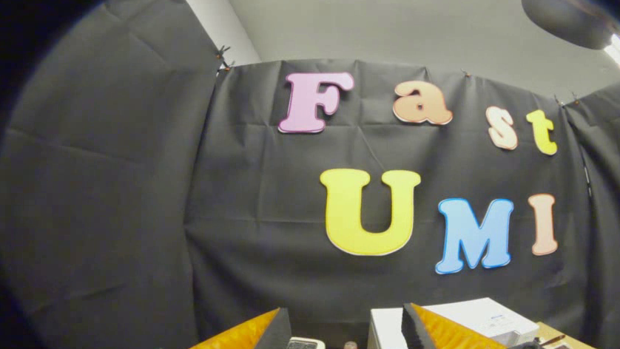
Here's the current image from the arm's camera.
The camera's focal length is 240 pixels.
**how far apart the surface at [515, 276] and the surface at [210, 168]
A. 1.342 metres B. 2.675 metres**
A.

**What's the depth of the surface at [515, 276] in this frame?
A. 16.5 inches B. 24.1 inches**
B.

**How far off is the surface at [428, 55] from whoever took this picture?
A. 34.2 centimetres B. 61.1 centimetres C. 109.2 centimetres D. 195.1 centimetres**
D.

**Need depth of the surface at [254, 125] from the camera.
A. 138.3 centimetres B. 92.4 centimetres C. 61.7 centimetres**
B.

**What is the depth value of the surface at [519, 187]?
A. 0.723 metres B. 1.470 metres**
A.

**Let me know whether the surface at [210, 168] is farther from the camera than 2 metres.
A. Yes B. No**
B.

